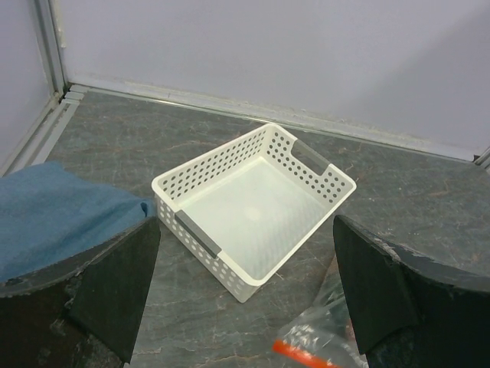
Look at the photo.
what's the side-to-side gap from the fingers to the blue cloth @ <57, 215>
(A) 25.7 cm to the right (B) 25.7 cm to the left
(B) 25.7 cm to the left
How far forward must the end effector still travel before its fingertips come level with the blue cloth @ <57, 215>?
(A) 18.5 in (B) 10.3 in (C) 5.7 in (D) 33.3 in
(C) 5.7 in
